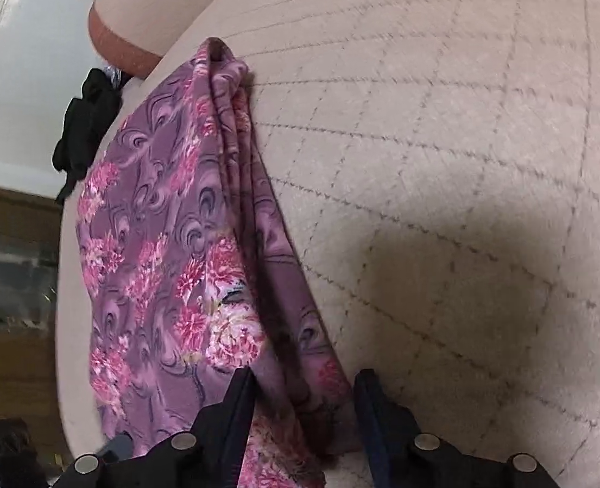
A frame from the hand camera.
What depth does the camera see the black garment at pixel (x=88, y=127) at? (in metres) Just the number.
0.583
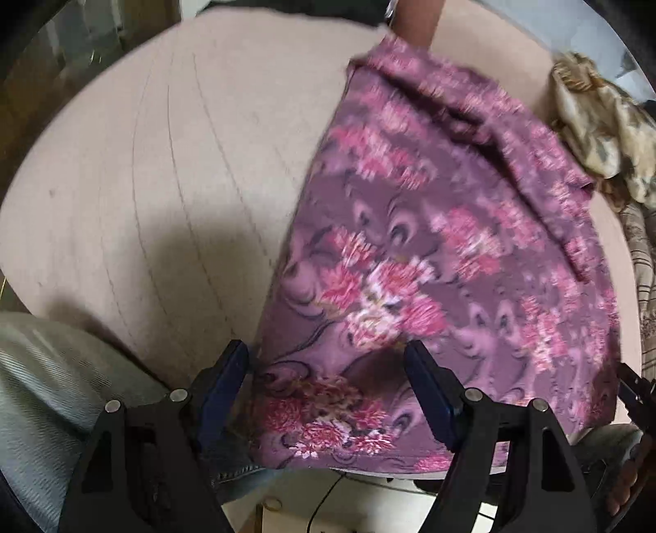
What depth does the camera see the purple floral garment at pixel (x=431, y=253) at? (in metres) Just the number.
0.131
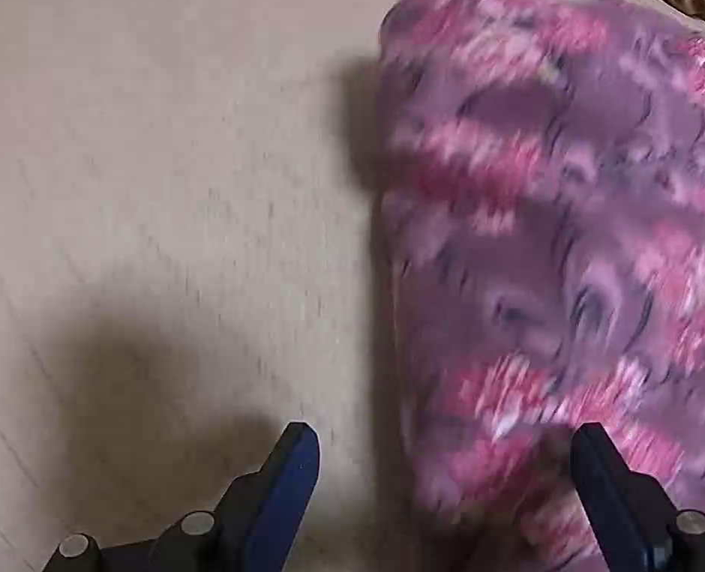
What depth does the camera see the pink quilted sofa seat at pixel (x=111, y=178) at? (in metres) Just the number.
0.193
